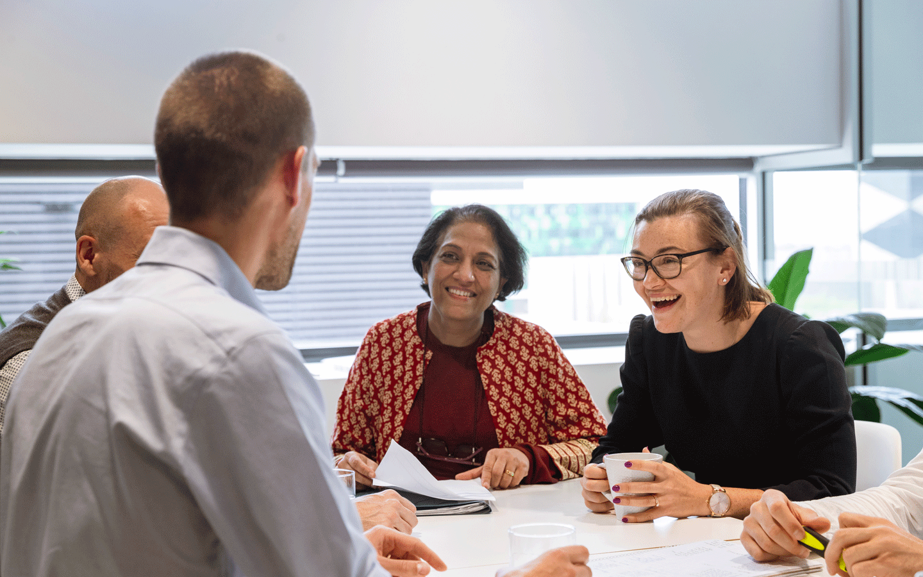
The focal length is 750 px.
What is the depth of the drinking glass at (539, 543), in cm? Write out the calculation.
Edges: (509, 547), (576, 541)
Actual size ≈ 9.6 cm
Size in the image = √((576 - 509)² + (547 - 541)²) = 67 px
Distance = focal length × actual size / size in the image = 750 × 9.6 / 67 = 107.5 cm
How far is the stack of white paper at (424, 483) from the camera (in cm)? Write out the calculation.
Edges: (388, 448), (495, 500)
Actual size ≈ 25.8 cm
Size in the image = √((495 - 388)² + (500 - 448)²) = 119 px
Distance = focal length × actual size / size in the image = 750 × 25.8 / 119 = 162.6 cm
